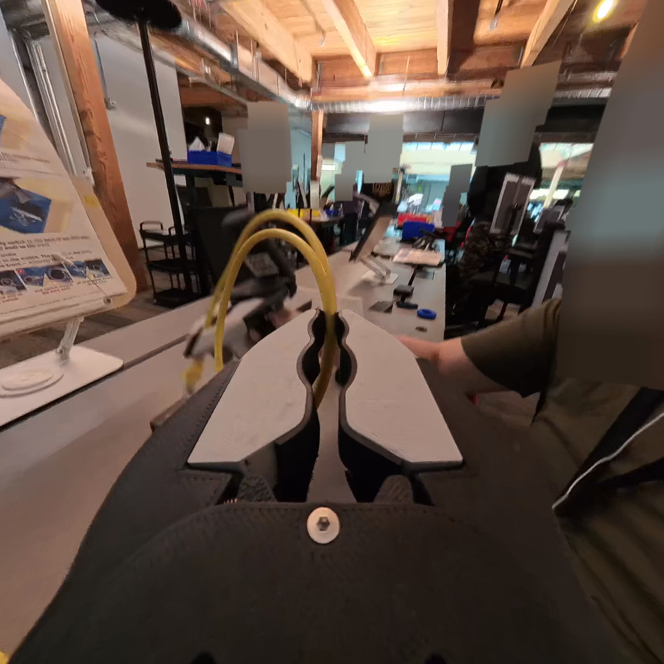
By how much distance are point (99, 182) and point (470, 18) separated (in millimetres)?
5238

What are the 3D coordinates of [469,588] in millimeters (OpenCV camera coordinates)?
(21, 39, 43)

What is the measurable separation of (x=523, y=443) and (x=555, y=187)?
654.5 centimetres

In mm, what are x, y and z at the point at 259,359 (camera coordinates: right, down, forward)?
(-25, 10, 95)

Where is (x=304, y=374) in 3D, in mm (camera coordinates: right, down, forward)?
(-9, 14, 91)

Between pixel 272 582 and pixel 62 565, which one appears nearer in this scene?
pixel 272 582

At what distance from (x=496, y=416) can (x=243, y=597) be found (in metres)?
1.808

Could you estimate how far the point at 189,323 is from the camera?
29.22 inches

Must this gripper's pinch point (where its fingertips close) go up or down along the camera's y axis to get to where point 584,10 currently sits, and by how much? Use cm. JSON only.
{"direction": "up", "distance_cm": 416.0}

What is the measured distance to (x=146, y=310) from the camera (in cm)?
256.6

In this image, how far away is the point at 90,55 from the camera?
2.187m

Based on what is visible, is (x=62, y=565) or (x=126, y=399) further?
(x=126, y=399)

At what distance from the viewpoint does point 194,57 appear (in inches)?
178.82

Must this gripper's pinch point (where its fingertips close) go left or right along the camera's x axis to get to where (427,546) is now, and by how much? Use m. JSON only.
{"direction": "right", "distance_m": 0.017}

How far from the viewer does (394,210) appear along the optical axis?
1420 mm

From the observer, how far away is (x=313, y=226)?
182.85 inches

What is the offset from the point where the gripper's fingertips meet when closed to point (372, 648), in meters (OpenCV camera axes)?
(0.006, 0.052, -0.106)

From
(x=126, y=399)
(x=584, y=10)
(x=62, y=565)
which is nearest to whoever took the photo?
(x=62, y=565)

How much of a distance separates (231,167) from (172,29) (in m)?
0.785

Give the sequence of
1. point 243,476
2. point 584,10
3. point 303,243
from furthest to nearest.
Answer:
point 584,10 → point 303,243 → point 243,476

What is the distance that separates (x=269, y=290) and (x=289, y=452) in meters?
0.266

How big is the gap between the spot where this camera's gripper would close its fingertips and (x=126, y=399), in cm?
47.8

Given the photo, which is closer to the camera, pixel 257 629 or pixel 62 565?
pixel 257 629

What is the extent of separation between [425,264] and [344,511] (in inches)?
72.45

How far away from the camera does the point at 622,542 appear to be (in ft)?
0.767

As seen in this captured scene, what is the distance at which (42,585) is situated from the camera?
24.1cm

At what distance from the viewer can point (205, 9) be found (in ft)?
12.081
